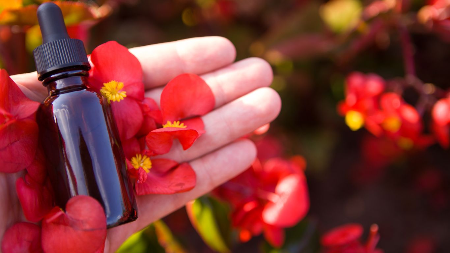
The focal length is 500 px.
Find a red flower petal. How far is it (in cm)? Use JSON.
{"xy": [167, 178], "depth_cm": 24.1}
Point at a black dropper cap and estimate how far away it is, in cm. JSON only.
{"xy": [56, 43], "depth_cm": 21.3}
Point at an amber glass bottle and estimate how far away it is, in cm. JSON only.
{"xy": [78, 125], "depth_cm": 20.8}
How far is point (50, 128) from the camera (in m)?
0.211
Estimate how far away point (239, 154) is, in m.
0.268
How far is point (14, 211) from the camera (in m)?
0.227
